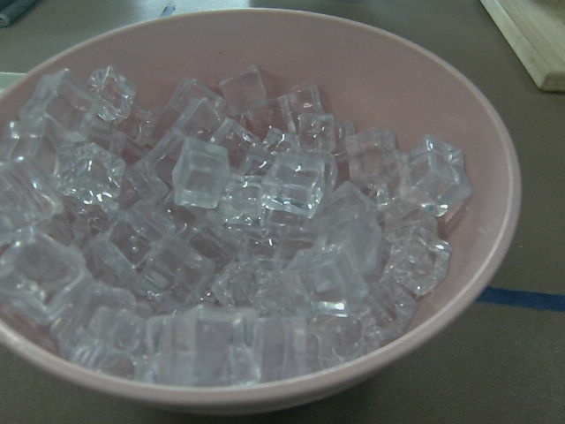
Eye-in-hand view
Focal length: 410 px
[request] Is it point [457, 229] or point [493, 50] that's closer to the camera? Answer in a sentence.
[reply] Point [457, 229] is in front.
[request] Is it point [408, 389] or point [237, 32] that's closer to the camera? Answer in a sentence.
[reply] Point [408, 389] is in front.
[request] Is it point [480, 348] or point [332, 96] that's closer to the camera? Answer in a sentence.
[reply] Point [480, 348] is in front.
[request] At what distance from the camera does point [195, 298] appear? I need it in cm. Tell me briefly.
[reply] Close to 18.4 cm.
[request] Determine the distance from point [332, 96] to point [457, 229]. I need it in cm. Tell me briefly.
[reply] Somewhere around 10.7 cm.
